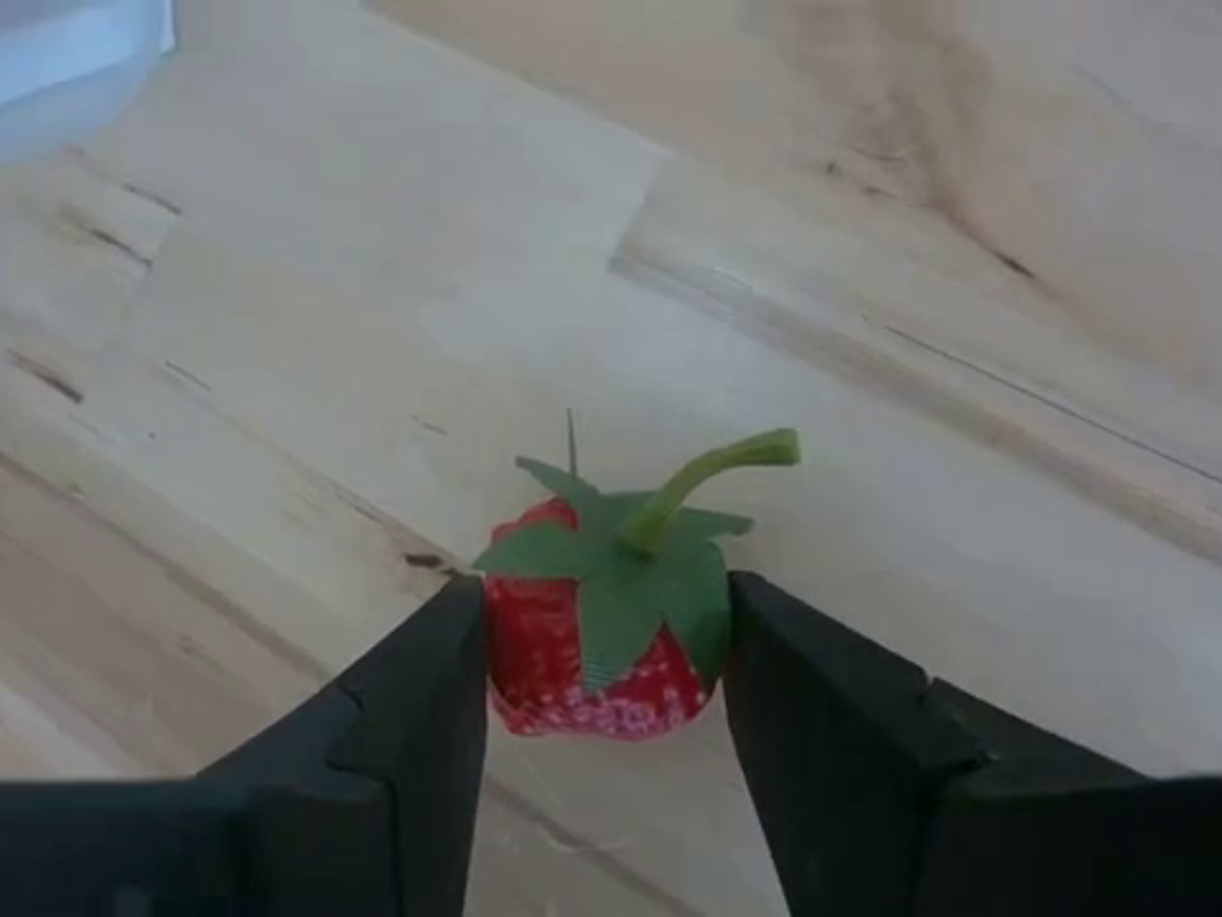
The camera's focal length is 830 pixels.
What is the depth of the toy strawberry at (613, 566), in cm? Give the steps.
Actual size ≈ 2.9 cm
Edges: (499, 525), (729, 608)
Size in the image = sqrt((729 - 499)^2 + (608 - 525)^2) = 245 px
Distance = focal length * actual size / size in the image = 830 * 2.9 / 245 = 9.8 cm
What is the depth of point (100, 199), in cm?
14.6
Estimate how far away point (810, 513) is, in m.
0.12
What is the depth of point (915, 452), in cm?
11.5
